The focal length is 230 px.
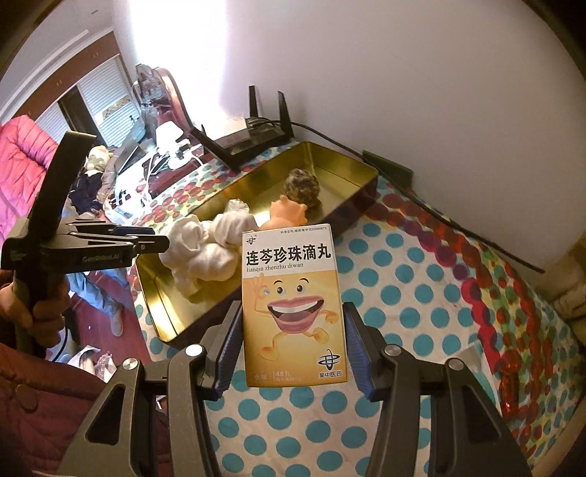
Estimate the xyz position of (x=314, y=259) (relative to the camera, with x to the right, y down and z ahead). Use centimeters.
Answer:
(1.0, 0.5, 11.1)

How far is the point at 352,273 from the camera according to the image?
25.6 cm

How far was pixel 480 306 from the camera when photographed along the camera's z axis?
0.194m

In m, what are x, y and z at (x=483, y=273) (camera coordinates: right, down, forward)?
(0.244, 0.030, 0.214)

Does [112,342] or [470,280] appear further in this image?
[112,342]

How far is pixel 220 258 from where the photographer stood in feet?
0.797

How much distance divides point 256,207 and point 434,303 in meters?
0.281

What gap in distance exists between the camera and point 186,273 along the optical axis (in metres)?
0.251

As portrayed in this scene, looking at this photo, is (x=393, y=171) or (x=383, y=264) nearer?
(x=383, y=264)

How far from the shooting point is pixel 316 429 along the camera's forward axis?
0.537 ft

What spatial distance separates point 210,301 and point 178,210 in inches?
8.72

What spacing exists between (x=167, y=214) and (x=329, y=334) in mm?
412

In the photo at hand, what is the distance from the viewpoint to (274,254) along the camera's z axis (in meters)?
0.114

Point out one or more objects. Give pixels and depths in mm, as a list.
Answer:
- polka-dot tablecloth (421, 293): 223 mm
- yellow medicine box (293, 304): 104 mm
- gold tin tray (366, 172): 317 mm

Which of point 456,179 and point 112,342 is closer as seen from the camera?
point 456,179

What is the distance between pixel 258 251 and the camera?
0.378ft

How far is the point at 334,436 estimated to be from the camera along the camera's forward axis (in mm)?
156

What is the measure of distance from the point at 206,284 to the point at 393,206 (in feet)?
0.928
